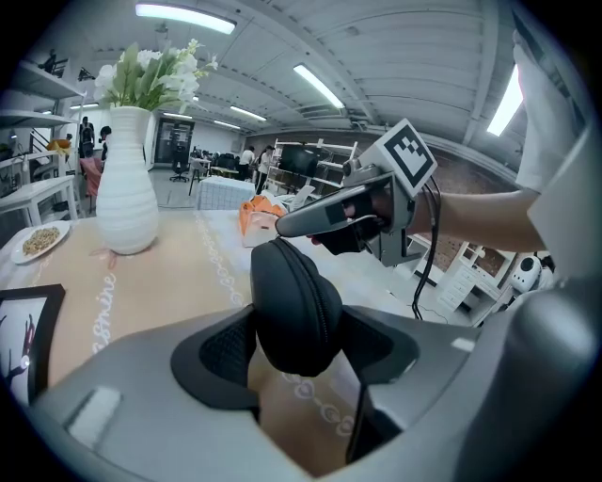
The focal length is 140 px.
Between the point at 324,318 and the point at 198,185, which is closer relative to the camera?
the point at 324,318

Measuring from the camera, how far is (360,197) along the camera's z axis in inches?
5.26

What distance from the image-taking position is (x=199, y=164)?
258.1 centimetres

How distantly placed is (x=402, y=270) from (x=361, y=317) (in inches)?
113.03

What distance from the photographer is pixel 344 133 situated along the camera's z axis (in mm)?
3038

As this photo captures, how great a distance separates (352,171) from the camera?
0.163 metres

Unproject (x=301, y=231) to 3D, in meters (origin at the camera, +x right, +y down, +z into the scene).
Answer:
(0.005, -0.007, 0.146)

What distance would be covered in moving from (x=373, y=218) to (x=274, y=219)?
0.581 feet

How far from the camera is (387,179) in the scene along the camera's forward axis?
4.42 inches

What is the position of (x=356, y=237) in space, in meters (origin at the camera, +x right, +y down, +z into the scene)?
(0.082, -0.001, 0.186)

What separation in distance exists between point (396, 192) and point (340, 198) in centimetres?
5.2

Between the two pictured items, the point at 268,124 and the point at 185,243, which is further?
the point at 268,124

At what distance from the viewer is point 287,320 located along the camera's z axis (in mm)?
93

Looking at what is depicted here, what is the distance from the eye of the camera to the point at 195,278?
0.162m

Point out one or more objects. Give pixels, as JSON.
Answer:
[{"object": "glasses case", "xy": [296, 302]}]

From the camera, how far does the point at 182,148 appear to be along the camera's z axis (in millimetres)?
3547

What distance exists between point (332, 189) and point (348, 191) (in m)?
3.508
